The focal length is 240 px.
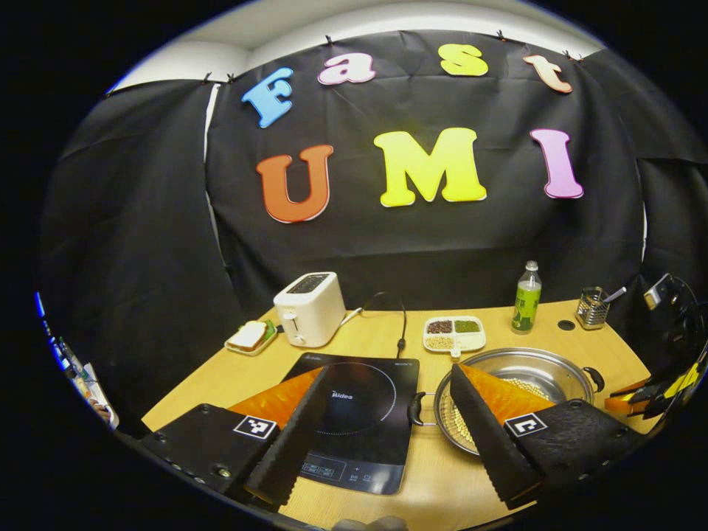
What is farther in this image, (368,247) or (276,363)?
(368,247)

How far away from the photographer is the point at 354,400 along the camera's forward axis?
1.064ft

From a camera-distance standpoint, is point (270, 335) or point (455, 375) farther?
point (270, 335)

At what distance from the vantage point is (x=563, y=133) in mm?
414

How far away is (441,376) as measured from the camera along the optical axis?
0.385 meters

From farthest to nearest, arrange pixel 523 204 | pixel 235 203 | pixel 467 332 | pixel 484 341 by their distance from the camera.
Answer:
pixel 235 203 > pixel 523 204 > pixel 467 332 > pixel 484 341

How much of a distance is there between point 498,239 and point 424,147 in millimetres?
401

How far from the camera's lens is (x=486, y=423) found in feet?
0.216

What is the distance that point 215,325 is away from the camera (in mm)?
838

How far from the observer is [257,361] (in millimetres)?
525

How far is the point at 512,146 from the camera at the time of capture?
52.2 cm

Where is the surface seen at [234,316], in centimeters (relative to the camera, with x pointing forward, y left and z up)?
(91.9, 53.4, -24.2)

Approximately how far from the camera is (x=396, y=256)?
73.9 centimetres

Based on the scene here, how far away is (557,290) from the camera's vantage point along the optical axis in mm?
603

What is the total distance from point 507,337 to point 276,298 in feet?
1.874

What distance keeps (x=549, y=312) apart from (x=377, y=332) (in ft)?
1.619

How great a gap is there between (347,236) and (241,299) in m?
0.612

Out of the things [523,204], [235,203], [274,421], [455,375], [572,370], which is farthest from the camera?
[235,203]

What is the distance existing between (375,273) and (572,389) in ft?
2.177

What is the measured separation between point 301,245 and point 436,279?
480mm

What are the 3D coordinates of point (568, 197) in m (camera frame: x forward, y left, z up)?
(0.491, -0.677, 0.264)

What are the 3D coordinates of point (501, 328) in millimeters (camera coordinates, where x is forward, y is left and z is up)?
(482, -359, -180)

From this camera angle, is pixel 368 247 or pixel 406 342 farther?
pixel 368 247
